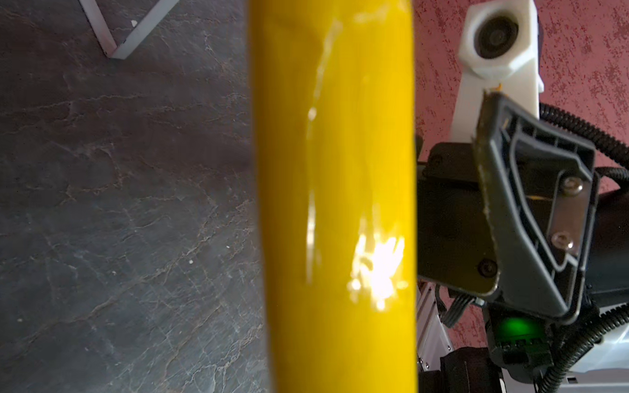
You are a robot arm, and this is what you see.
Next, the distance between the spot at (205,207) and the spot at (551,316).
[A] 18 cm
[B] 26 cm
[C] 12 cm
B
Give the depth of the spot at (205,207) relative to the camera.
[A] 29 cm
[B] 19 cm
A
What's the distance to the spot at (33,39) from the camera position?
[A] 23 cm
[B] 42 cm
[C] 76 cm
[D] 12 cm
A
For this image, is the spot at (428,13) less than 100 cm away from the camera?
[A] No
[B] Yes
B
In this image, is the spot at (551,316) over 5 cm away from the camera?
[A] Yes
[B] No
A
